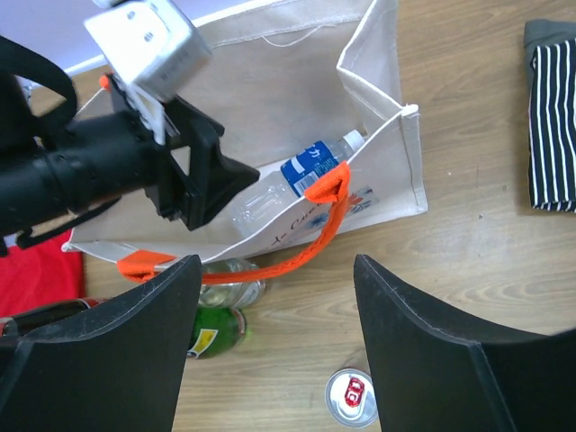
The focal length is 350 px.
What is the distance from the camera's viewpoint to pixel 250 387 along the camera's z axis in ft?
1.60

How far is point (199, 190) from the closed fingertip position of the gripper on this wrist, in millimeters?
130

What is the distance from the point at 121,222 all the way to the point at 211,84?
0.17 m

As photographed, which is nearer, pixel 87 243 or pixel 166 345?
pixel 166 345

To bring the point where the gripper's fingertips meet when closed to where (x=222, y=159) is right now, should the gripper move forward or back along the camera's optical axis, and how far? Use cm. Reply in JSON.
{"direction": "forward", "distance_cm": 10.2}

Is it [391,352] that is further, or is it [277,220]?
[277,220]

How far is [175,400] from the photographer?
0.379ft

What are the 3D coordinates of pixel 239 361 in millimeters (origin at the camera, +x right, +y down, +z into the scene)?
(-72, 204, 500)

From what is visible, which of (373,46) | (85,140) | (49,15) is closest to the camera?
(85,140)

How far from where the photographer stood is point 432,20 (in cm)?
51.7

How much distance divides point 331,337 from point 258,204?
7.93 inches

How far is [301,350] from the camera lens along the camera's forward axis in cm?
47.7

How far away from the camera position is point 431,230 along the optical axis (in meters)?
0.46

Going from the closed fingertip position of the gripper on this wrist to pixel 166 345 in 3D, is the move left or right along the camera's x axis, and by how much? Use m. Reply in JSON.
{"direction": "left", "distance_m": 0.032}

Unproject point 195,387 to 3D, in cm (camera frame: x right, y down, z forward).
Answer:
(-13.8, 24.8, 51.2)

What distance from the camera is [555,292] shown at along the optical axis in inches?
15.80

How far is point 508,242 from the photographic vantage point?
16.81 inches

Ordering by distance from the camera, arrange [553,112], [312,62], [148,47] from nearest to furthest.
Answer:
[148,47], [312,62], [553,112]

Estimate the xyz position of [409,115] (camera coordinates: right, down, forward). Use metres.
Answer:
(0.080, -0.069, 0.237)

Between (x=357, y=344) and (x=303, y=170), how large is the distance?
0.24 meters

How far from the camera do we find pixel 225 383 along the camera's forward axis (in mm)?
500

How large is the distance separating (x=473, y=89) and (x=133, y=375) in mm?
532

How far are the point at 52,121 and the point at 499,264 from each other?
0.46 m

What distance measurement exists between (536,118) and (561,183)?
80mm

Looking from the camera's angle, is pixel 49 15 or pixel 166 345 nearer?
pixel 166 345

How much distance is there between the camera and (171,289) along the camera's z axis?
0.373 feet

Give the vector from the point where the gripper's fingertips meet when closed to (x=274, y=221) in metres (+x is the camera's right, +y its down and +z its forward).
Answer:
(-0.006, -0.017, 0.129)
